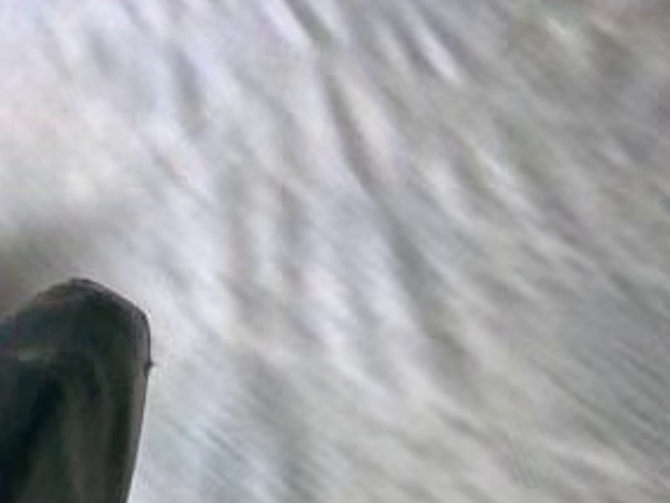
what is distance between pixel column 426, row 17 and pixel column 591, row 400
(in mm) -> 305 mm
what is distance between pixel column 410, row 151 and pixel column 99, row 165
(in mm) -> 142 mm
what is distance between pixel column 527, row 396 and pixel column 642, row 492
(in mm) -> 50 mm
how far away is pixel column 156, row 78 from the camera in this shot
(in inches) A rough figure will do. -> Roughly 20 in.
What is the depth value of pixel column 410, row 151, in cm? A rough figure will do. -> The camera is 44 cm from pixel column 410, row 151.
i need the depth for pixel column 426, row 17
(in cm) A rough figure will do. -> 55 cm.
